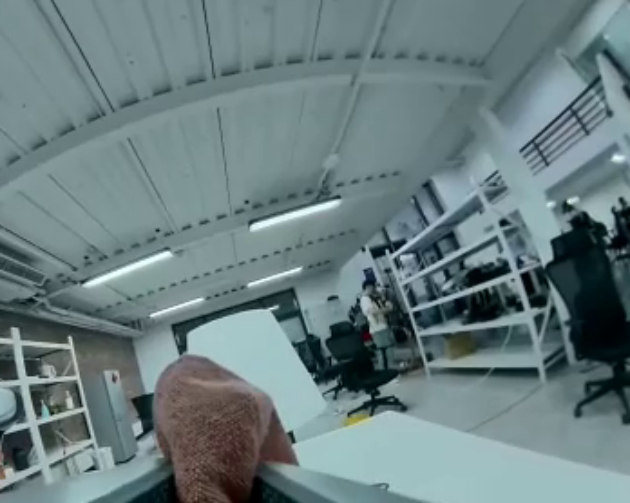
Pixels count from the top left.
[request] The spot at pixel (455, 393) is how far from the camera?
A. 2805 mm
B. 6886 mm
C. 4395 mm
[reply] A
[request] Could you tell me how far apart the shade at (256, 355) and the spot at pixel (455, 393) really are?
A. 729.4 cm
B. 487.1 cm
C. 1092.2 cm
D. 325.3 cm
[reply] D
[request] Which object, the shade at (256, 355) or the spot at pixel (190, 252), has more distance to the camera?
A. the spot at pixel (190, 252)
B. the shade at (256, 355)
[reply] A
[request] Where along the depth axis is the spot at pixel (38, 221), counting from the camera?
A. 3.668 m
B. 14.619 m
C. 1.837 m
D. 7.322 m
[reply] C
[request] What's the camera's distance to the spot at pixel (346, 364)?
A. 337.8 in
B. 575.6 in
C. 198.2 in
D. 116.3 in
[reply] D
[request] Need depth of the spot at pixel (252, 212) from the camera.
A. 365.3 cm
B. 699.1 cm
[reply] A
